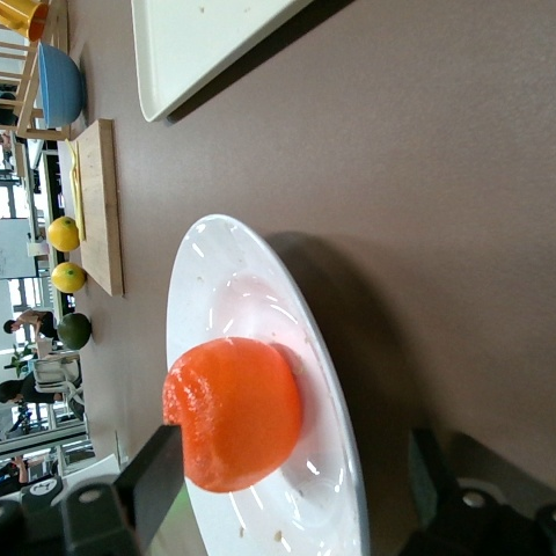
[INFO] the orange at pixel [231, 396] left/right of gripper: Left.
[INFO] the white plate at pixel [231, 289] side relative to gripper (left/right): Left.
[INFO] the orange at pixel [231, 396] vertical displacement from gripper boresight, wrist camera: Up: 0.4 cm.
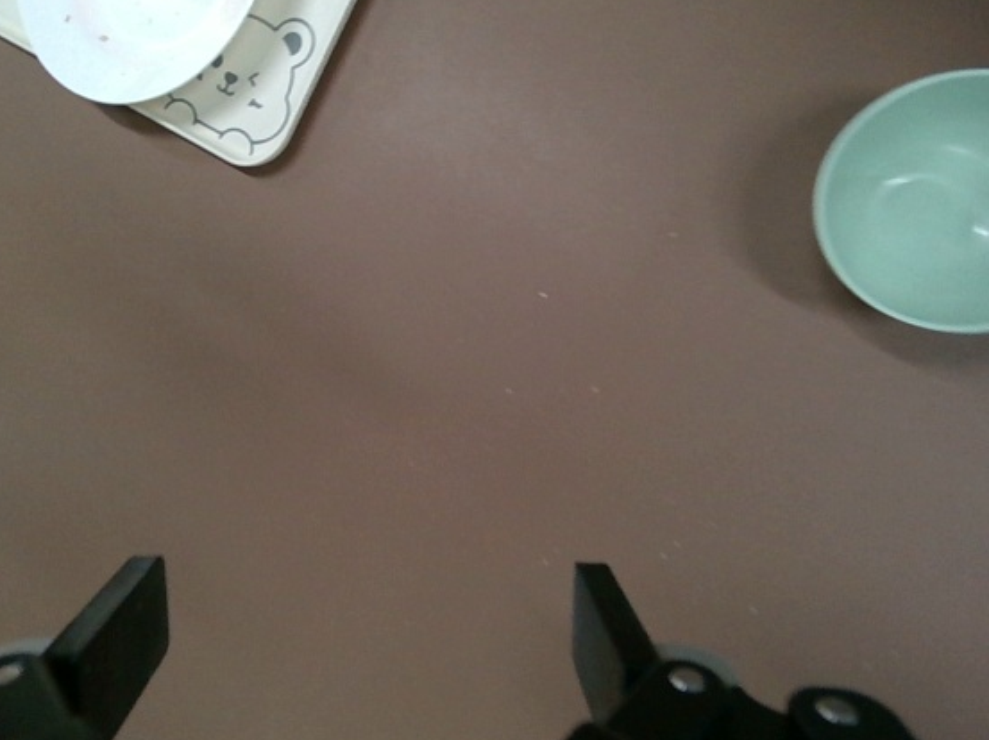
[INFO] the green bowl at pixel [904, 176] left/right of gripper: Right.
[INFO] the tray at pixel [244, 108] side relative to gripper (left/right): Left.
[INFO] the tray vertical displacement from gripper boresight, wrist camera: Up: 17.7 cm.
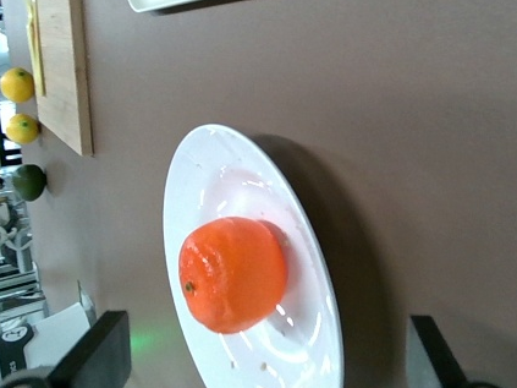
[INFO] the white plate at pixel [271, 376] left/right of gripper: Left.
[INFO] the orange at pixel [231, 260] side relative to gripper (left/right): Left.
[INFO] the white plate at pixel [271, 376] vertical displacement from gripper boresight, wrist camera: Down: 12.3 cm.
